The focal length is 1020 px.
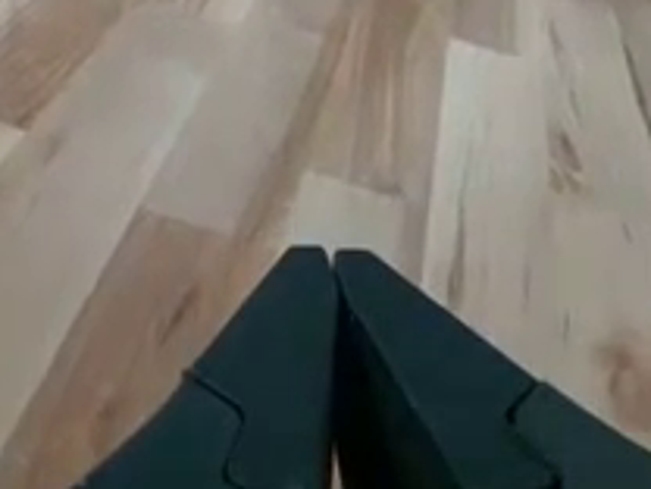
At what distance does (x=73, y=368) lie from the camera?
25.8 cm

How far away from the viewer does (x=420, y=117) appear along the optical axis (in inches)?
16.18

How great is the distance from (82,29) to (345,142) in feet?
0.38

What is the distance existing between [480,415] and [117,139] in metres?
0.28

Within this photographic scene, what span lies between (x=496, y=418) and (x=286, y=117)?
318mm

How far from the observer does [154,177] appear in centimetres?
32.9

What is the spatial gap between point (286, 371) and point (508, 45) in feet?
1.43

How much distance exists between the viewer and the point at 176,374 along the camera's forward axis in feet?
0.87

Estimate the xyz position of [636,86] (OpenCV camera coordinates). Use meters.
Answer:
(0.148, -0.076, 0.490)

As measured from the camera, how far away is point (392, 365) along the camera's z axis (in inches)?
3.16

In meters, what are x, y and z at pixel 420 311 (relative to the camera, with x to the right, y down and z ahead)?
(0.008, 0.006, 0.090)

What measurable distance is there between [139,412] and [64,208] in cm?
8.0

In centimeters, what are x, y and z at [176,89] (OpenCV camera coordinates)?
(-5.6, -5.8, 37.5)

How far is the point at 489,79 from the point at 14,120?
0.22m

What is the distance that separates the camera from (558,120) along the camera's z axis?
1.447 ft

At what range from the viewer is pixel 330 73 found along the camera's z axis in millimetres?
420

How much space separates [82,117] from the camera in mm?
345

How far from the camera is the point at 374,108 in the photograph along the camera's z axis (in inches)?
15.95
